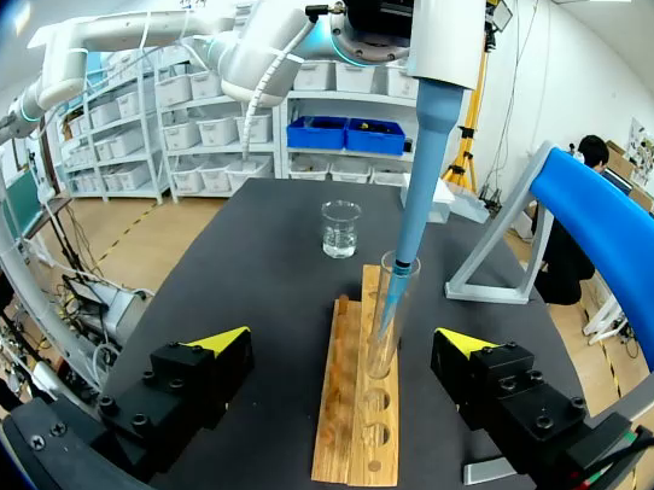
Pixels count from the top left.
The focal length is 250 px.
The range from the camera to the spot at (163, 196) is 2353 millimetres.
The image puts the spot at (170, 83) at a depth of 1455 millimetres.
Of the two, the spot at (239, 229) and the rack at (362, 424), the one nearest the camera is the rack at (362, 424).
